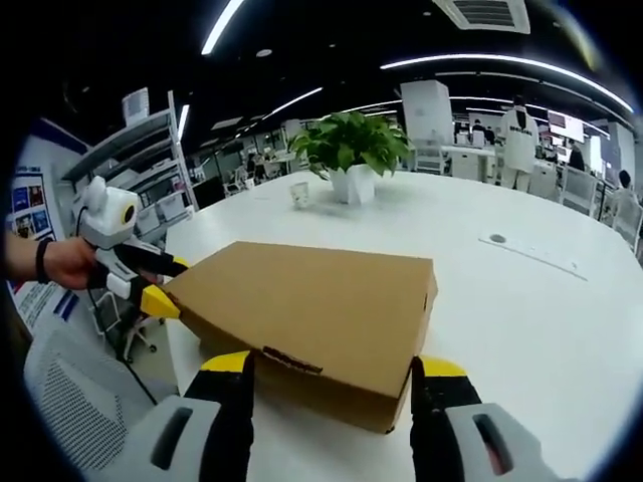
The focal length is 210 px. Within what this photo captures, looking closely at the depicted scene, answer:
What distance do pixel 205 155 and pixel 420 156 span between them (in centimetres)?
542.5

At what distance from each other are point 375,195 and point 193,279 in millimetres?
660

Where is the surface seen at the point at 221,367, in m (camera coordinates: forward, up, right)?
(0.084, -0.053, -0.054)

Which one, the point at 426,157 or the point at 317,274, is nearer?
the point at 317,274

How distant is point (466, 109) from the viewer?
3.920m

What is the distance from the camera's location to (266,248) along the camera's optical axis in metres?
0.259

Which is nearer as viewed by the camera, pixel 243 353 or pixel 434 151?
pixel 243 353

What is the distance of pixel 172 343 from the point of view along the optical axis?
26.2 centimetres

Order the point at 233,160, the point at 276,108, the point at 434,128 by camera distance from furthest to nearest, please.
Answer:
the point at 233,160, the point at 276,108, the point at 434,128

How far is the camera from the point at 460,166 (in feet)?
7.851

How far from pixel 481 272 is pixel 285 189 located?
1.072 meters

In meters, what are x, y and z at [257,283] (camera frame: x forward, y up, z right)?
(0.182, -0.022, -0.067)

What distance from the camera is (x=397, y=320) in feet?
0.383

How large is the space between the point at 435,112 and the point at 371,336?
18.595ft

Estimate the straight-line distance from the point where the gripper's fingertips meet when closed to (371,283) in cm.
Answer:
5.0

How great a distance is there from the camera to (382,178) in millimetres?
974

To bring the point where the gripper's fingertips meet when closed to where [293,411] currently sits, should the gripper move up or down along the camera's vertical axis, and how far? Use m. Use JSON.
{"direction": "down", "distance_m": 0.096}

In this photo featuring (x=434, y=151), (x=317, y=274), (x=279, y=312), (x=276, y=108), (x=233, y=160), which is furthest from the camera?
(x=233, y=160)

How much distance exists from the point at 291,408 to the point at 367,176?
637 millimetres

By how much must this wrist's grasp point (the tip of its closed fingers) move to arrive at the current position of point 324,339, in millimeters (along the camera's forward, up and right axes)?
(-15, 10, -16)

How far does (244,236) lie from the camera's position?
0.602m

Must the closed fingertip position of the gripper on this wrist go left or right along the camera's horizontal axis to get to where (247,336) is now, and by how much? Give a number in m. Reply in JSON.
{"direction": "left", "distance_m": 0.065}

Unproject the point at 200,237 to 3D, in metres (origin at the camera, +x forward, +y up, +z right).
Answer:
(0.706, 0.083, -0.511)

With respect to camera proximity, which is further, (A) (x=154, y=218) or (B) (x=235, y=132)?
(B) (x=235, y=132)

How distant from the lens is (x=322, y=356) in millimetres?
101

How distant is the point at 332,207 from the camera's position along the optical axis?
0.683 meters

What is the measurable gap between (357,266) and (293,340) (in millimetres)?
91
